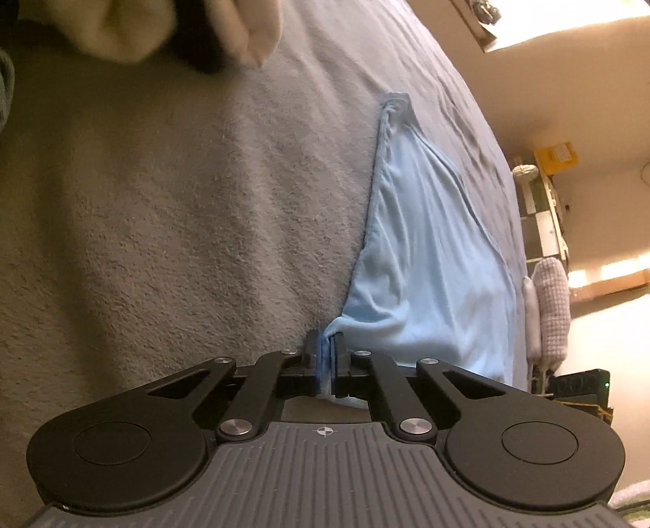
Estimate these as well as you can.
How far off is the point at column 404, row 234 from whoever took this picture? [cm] Looks like 22.9 centimetres.
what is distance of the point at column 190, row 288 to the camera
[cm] 11.4 centimetres from the camera.
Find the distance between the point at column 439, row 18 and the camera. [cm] Roughly 105.2 centimetres from the viewpoint.
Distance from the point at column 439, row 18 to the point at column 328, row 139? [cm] Looks like 155.0 centimetres.
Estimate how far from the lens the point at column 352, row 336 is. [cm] About 16.7 centimetres.
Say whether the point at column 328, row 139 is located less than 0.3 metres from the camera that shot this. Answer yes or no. Yes.
